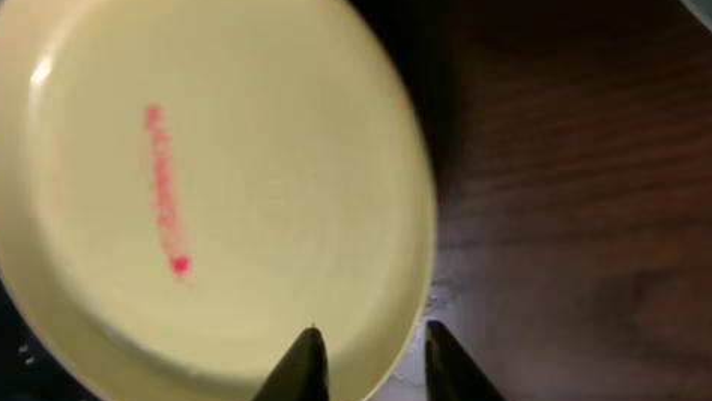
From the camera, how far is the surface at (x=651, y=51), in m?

0.152 meters.

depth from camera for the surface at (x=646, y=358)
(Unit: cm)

18.3 centimeters.

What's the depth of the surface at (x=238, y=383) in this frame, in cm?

19.4 centimeters.

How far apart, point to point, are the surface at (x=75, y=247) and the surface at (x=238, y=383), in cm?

8.6 centimeters.

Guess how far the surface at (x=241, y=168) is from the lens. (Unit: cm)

17.5 centimeters.

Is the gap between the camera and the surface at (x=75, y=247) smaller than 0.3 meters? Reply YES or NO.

YES.

